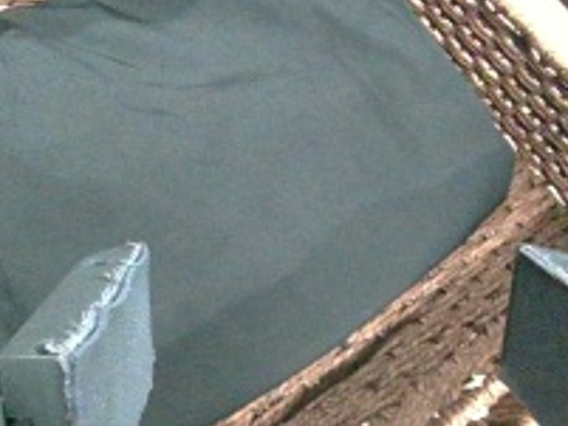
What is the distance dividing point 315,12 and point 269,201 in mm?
119

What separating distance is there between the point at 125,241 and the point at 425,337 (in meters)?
0.165

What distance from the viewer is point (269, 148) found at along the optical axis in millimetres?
271

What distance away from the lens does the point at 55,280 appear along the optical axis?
0.644 ft

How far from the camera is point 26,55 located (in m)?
0.231

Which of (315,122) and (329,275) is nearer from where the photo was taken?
(329,275)

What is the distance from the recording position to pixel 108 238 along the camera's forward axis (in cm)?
20.9

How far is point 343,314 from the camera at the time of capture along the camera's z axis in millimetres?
253

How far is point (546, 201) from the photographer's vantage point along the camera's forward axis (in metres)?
0.380

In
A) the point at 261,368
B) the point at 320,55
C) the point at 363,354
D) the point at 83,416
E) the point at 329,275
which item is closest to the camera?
the point at 83,416

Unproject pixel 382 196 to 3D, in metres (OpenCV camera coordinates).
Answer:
(0.045, -0.008, 0.284)

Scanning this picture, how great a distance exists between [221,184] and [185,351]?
6.8cm

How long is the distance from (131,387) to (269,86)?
0.224 meters

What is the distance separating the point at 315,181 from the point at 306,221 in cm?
2.2

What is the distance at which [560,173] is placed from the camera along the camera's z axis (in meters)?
0.374

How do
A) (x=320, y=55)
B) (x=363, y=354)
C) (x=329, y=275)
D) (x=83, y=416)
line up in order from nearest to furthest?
(x=83, y=416), (x=329, y=275), (x=363, y=354), (x=320, y=55)

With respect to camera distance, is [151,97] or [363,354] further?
[363,354]

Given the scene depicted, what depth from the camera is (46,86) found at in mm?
225

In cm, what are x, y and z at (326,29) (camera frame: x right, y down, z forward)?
(2.1, -9.3, 31.7)

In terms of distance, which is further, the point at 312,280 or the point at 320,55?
the point at 320,55

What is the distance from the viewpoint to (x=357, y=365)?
28.5 cm

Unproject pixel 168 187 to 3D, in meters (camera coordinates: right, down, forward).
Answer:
(-0.043, -0.009, 0.230)

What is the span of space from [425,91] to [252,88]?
0.296 feet
